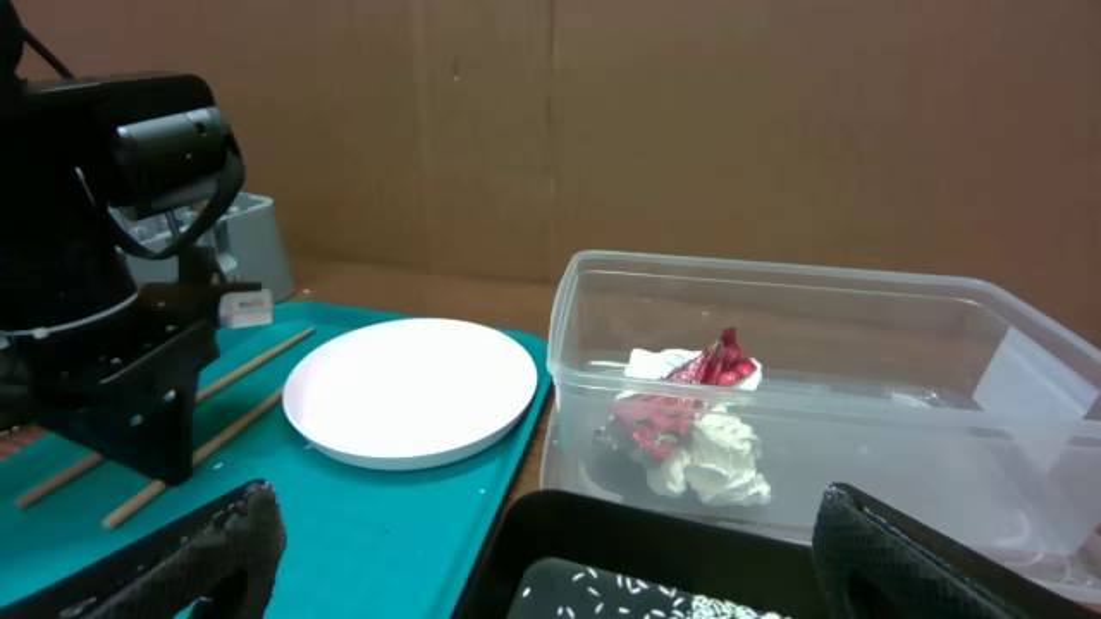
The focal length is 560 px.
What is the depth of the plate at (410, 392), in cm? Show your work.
Real size ≈ 17.7 cm
Edges: (284, 394), (532, 394)
Size in the image = 532 - 284 = 248 px
Distance from the camera = focal length * real size / size in the image = 560 * 17.7 / 248 = 40.0 cm
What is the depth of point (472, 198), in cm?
62.7
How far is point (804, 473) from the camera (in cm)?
29.8
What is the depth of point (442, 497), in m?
0.34
